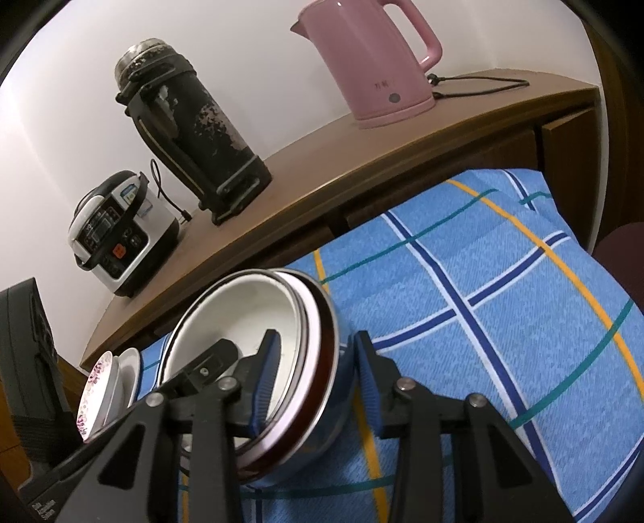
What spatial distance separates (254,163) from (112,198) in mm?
258

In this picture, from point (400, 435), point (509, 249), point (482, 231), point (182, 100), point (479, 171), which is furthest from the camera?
point (182, 100)

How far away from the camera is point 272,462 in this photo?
0.066m

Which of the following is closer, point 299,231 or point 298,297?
point 298,297

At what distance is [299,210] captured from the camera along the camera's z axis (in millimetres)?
248

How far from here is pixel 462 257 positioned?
15.0cm

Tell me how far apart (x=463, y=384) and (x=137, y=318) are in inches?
16.29

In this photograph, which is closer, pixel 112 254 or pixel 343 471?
pixel 343 471

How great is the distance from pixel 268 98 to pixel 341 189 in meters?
0.432

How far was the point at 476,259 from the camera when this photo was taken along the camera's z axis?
0.142 meters

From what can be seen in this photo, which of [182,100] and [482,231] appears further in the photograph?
[182,100]

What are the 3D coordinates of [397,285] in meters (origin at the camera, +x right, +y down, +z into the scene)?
(0.058, 0.007, 0.166)

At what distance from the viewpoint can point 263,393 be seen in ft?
0.263

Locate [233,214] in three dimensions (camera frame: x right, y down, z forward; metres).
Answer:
(-0.113, -0.086, 0.327)

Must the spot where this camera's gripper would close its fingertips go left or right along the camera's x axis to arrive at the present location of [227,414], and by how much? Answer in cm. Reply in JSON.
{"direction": "left", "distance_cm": 2.8}

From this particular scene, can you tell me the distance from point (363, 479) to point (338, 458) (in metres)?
0.019

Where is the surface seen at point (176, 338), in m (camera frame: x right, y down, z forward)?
(-0.091, 0.042, 0.142)

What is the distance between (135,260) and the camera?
345 millimetres

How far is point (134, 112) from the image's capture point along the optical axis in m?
0.201

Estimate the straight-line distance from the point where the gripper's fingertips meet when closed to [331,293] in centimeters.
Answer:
6.8

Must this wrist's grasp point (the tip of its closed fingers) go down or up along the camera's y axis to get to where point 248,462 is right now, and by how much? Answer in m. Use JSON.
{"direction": "down", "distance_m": 0.028}

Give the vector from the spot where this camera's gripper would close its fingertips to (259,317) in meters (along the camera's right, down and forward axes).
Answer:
(-0.036, -0.010, 0.024)

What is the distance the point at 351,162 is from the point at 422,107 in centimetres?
16.5

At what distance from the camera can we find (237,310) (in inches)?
6.08

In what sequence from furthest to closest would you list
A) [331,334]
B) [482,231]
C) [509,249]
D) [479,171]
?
[479,171]
[482,231]
[509,249]
[331,334]

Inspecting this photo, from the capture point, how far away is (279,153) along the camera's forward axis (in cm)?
51.6

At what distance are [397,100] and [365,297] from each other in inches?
11.25
